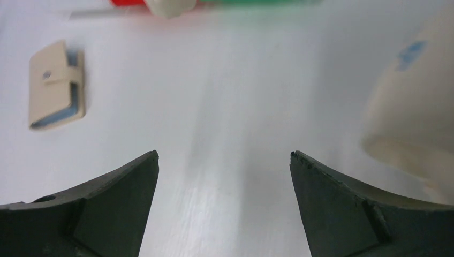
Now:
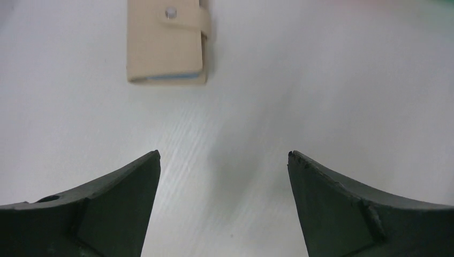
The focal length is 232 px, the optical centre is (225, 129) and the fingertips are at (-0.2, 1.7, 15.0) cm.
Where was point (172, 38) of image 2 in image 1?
[51, 91]
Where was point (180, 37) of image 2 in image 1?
[54, 88]
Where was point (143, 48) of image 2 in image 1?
[37, 103]
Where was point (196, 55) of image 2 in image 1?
[65, 96]
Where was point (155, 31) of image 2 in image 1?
[42, 90]
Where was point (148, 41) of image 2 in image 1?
[39, 97]
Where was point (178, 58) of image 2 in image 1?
[56, 102]
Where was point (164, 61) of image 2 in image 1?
[49, 108]
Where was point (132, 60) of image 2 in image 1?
[31, 113]
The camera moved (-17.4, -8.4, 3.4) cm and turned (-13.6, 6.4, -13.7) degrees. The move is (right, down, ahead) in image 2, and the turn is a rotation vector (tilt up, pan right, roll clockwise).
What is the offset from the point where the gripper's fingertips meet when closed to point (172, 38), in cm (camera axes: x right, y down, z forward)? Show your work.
Match in image 1: (51, 91)
Lens distortion: small
With the camera's turn undone = (51, 91) rotated by (13.6, -6.4, 13.7) degrees = (10, -30)
Shift in x = 10 − 172 = -162 px
Pixels from centre = 10 − 225 = -215 px
Depth = (focal length × move right − pixels from centre × move ahead) ÷ shift = (232 × (-17.4) − (-215) × 3.4) ÷ (-162) = (-4036.8 − (-731)) ÷ (-162) = -3305.8 ÷ (-162) = 20.4 cm
Right of the camera = (x − centre x) × depth ÷ focal length = (172 − 225) × 20.4 ÷ 232 = -4.7 cm
Down from the camera = (y − centre y) × depth ÷ focal length = (38 − 129) × 20.4 ÷ 232 = -8.0 cm
From the fingertips = (right, down, depth) − fingertips = (-4.7, -8.0, 20.4) − (-0.2, 1.7, 15.0) = (-4.5, -9.7, 5.4) cm
Between the fingers? no
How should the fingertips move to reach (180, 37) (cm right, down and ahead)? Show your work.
Match in image 1: (54, 88)
Lens distortion: small
With the camera's turn undone = (54, 88) rotated by (13.6, -6.4, 13.7) degrees = (15, -33)
Shift in x = 15 − 180 = -165 px
Pixels from centre = 15 − 225 = -210 px
Depth = (focal length × move right − pixels from centre × move ahead) ÷ shift = (232 × (-17.4) − (-210) × 3.4) ÷ (-165) = (-4036.8 − (-714)) ÷ (-165) = -3322.8 ÷ (-165) = 20.1 cm
Right of the camera = (x − centre x) × depth ÷ focal length = (180 − 225) × 20.1 ÷ 232 = -3.9 cm
Down from the camera = (y − centre y) × depth ÷ focal length = (37 − 129) × 20.1 ÷ 232 = -8.0 cm
From the fingertips = (right, down, depth) − fingertips = (-3.9, -8.0, 20.1) − (-0.2, 1.7, 15.0) = (-3.7, -9.7, 5.1) cm
Between the fingers? no
